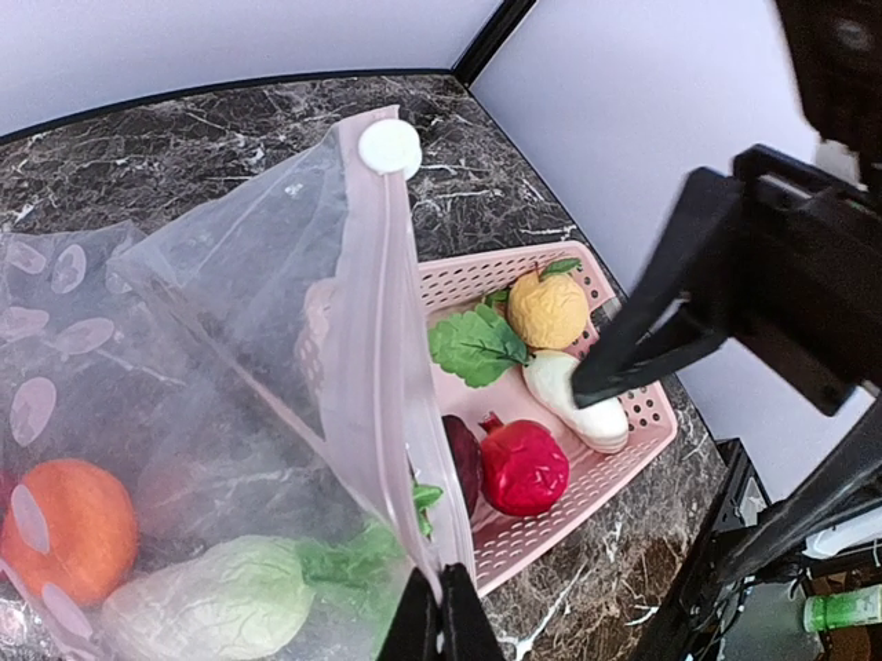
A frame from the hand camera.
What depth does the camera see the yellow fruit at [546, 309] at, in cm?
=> Its depth is about 40.5 cm.
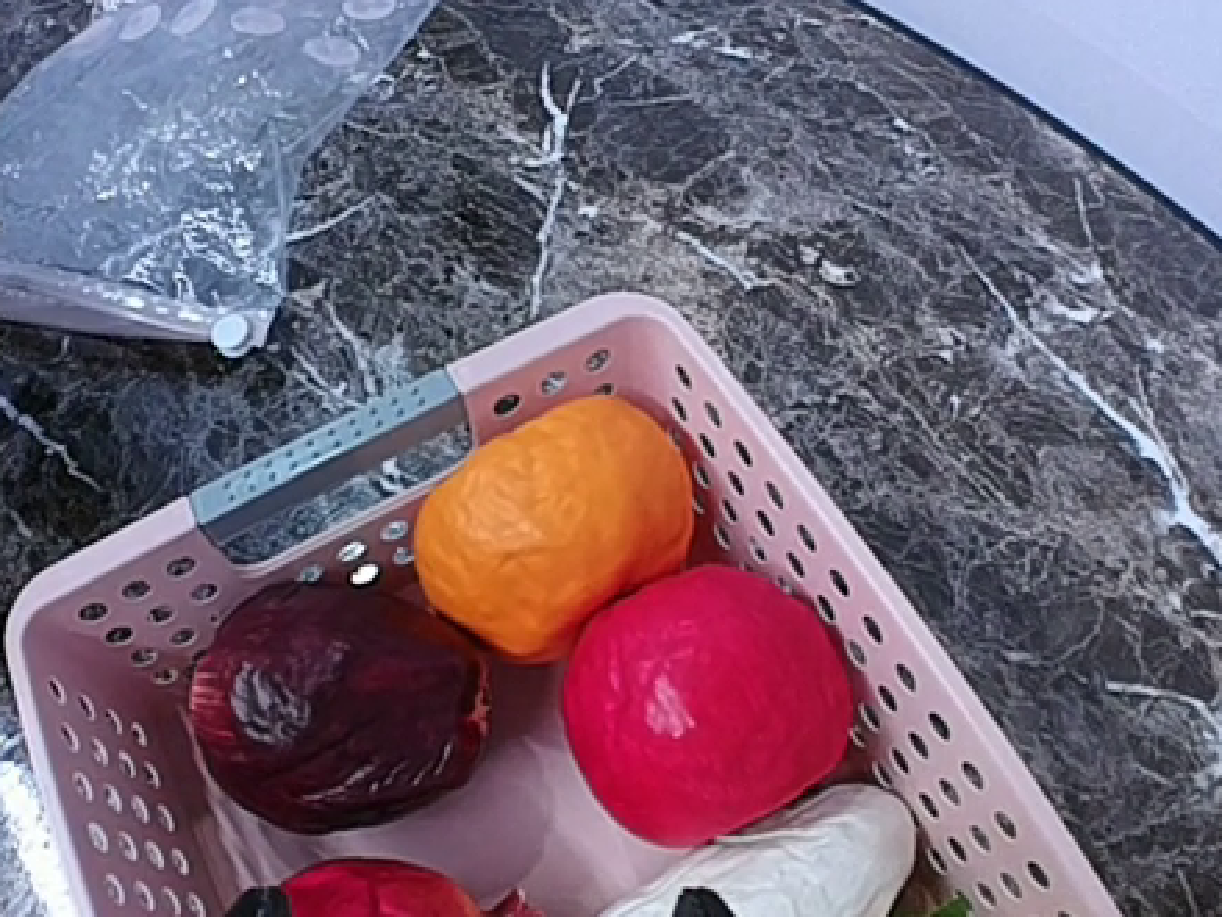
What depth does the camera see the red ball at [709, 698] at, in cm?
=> Its depth is about 21.2 cm.
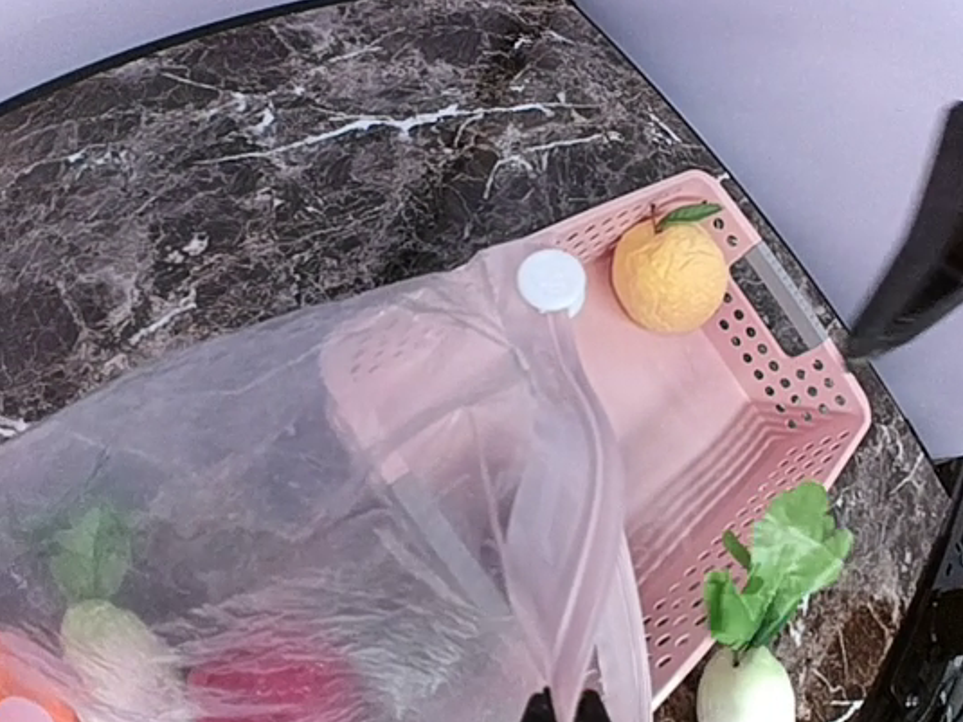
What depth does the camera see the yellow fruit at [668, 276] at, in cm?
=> Its depth is about 36.8 cm.
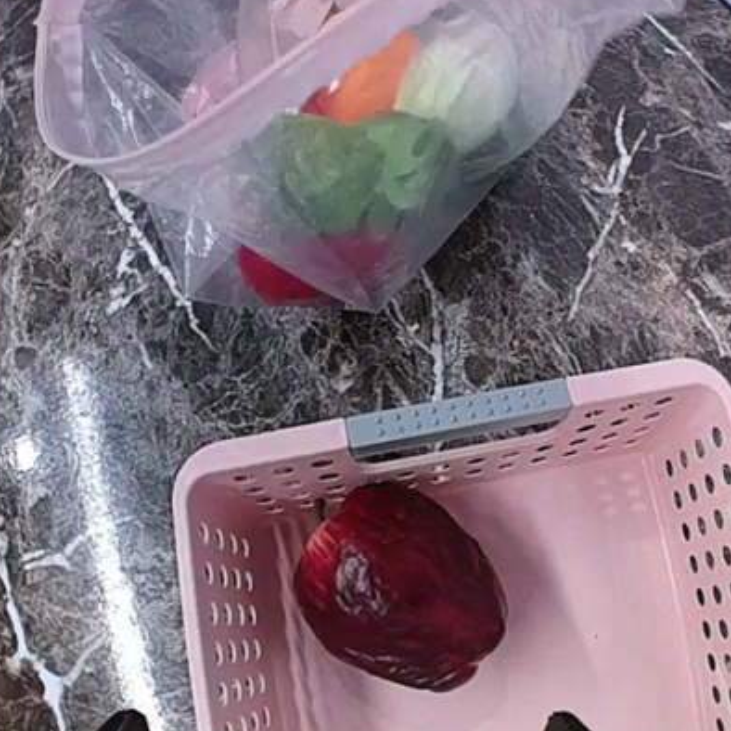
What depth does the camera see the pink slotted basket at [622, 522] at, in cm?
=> Its depth is about 27.4 cm.
